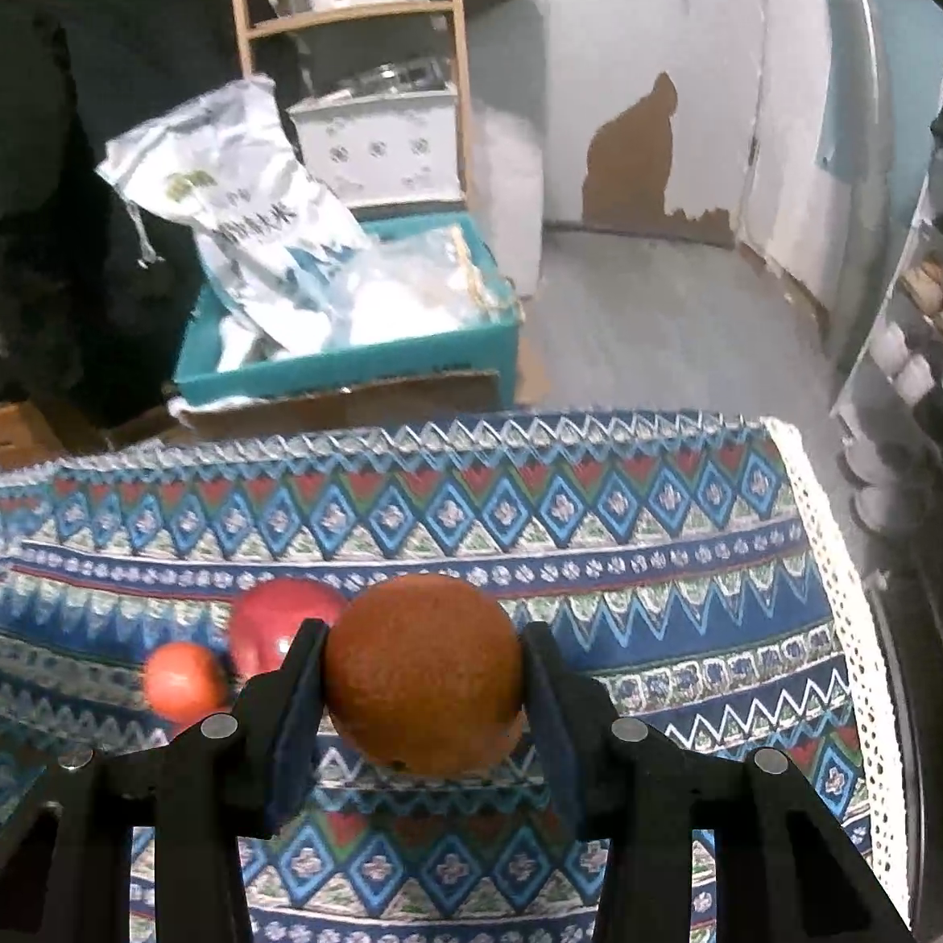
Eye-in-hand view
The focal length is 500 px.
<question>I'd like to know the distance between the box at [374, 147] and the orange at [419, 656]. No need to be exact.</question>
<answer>The straight-line distance between the box at [374, 147] and the orange at [419, 656] is 26 in.</answer>
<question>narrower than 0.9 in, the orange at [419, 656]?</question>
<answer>Nope</answer>
